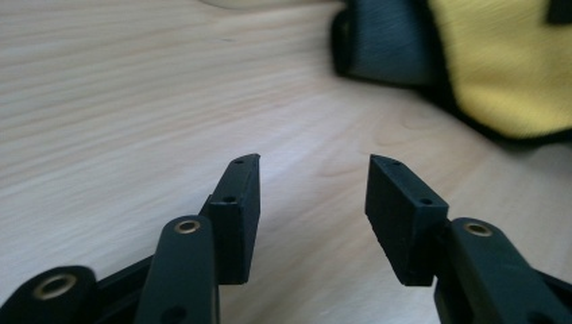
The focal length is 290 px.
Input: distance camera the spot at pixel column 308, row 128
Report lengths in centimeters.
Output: About 15.9 centimeters
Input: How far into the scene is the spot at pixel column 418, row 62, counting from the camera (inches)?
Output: About 7.3 inches
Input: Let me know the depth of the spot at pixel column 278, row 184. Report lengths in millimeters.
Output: About 134 millimeters
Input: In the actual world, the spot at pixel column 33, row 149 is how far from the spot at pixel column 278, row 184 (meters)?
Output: About 0.099 meters
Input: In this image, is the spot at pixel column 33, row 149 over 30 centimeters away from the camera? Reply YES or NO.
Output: NO
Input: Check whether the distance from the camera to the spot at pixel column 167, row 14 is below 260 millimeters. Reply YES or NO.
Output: YES
